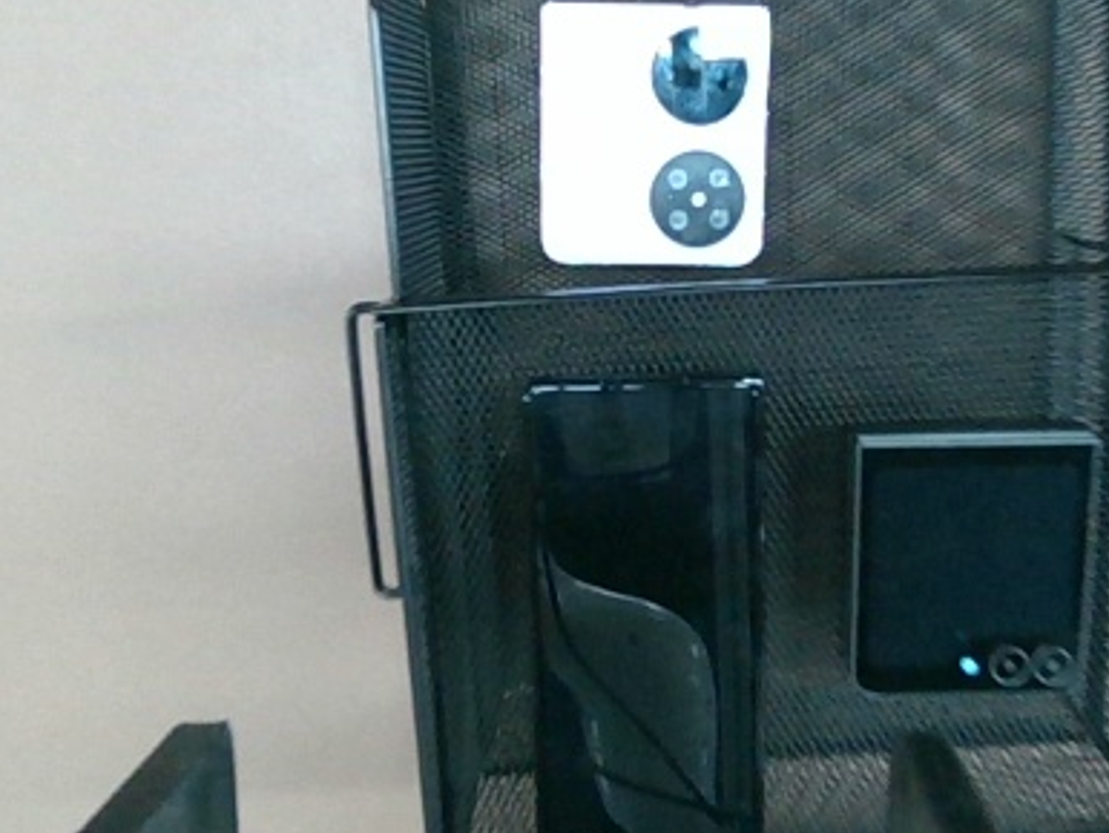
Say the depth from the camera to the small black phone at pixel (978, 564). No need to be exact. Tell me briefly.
About 34 cm.
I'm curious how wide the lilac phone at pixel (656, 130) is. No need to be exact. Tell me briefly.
Roughly 7 cm.
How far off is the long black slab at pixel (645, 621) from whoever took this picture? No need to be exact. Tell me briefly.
34 cm, roughly.
